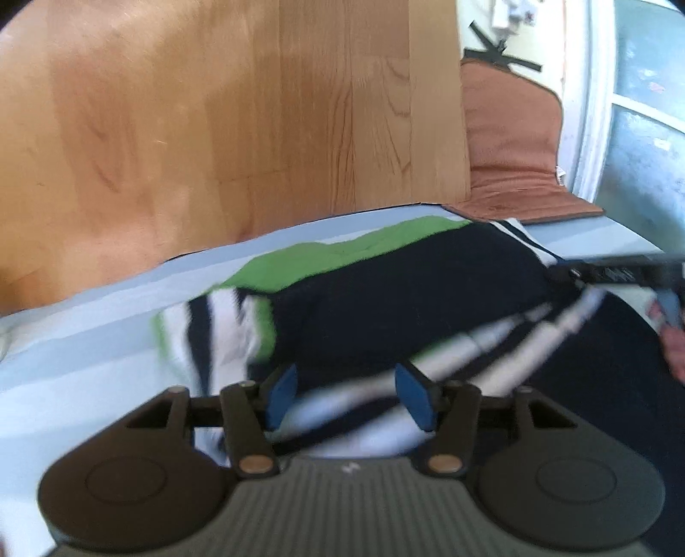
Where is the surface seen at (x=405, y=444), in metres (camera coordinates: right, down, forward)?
(0.029, 0.076, 0.152)

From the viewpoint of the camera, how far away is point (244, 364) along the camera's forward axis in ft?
0.66

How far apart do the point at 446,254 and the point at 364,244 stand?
86 millimetres

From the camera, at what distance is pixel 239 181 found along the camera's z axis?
1.168 feet

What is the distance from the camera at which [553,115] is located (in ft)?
1.65

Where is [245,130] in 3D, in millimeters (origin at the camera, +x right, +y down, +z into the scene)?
(-119, -191, 326)

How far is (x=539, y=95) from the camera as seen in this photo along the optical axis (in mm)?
463

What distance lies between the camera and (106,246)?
307 millimetres

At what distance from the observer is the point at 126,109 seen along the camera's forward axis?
9.55 inches

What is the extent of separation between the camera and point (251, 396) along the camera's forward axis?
0.10m

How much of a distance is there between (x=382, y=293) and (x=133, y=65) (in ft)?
1.16

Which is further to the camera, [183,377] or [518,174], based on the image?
[518,174]

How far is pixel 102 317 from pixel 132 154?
0.590 feet

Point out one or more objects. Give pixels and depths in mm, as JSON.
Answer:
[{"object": "blue-striped bedsheet", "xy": [86, 343], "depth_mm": 217}, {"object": "knitted sweater", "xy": [407, 300], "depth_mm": 245}]

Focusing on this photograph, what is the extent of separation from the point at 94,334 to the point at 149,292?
0.08 m

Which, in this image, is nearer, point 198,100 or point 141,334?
point 141,334

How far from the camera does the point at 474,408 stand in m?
0.08
